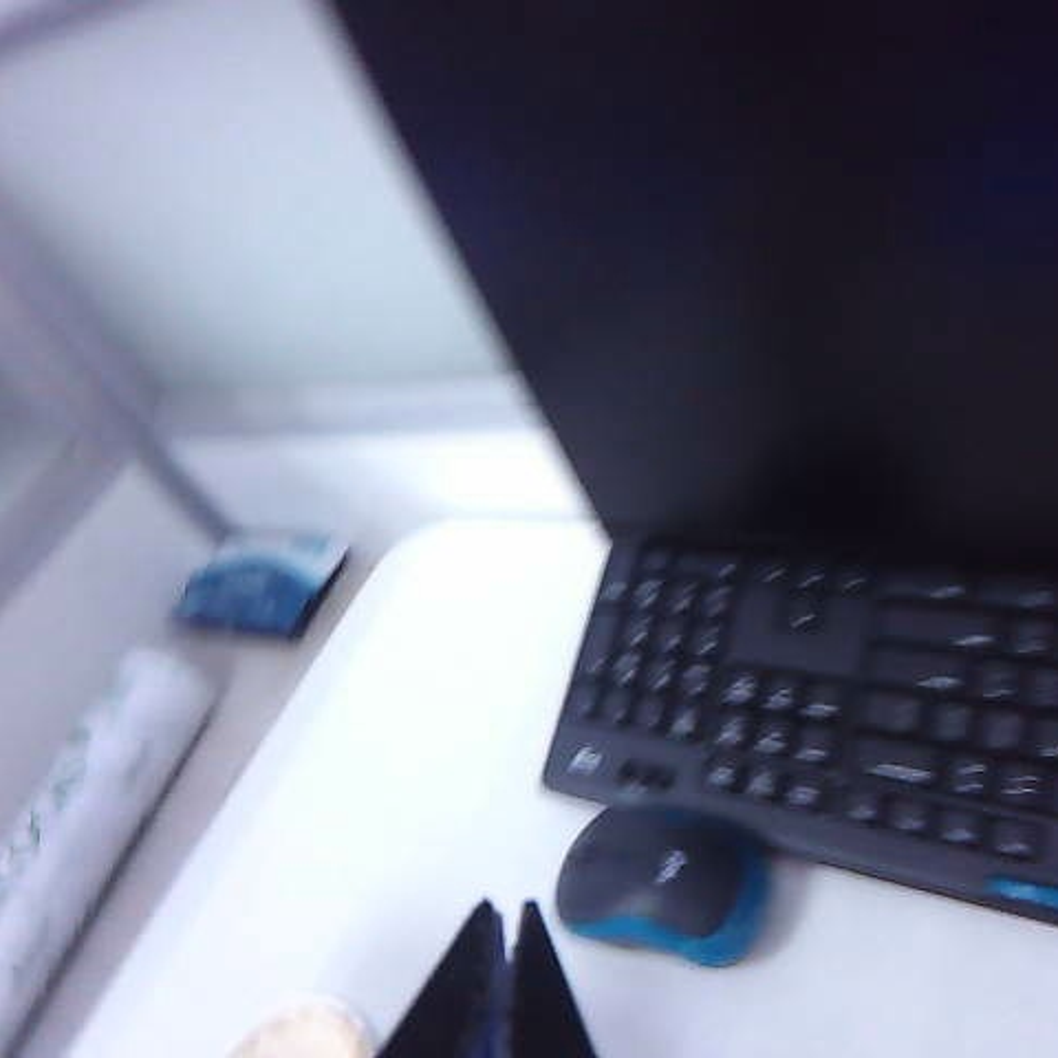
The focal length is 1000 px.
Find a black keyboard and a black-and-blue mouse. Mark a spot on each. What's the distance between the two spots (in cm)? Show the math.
Black keyboard: at (951, 708), depth ≈ 40.1 cm
Black-and-blue mouse: at (664, 880), depth ≈ 40.6 cm
Difference across the image ≈ 13.4 cm
Depth difference = 40.6 - 40.1 = 0.5 cm
Straight-line distance = √(difference across the image² + depth difference²) = √(13.4² + 0.5²) = 13.4 cm
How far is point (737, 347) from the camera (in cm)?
35.2
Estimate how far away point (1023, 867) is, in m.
0.367
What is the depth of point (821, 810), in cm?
41.0
